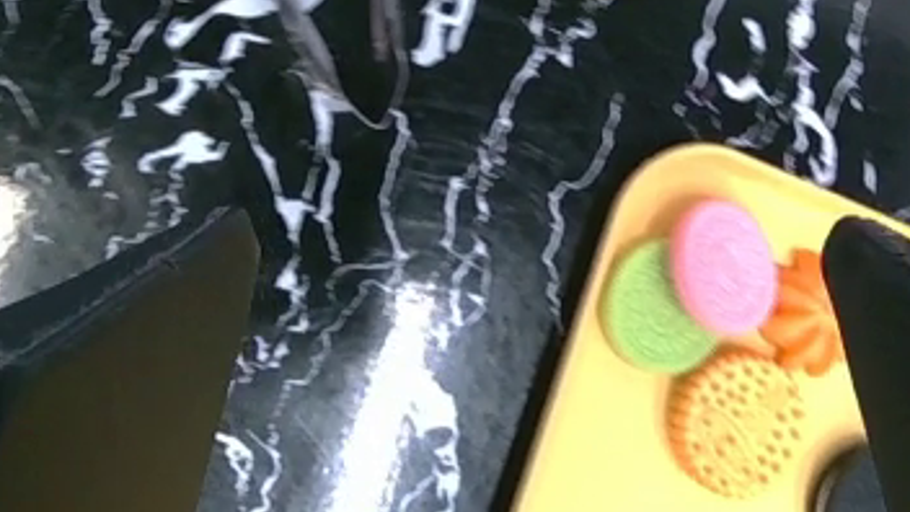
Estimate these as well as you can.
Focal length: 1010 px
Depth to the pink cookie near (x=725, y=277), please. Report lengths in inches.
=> Approx. 12.9 inches
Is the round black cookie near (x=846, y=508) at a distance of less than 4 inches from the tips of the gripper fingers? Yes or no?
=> No
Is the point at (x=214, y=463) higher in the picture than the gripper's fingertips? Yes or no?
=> No
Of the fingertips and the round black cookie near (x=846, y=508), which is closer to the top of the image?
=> The fingertips
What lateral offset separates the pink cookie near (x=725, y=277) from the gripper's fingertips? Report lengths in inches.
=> Right by 2.2 inches
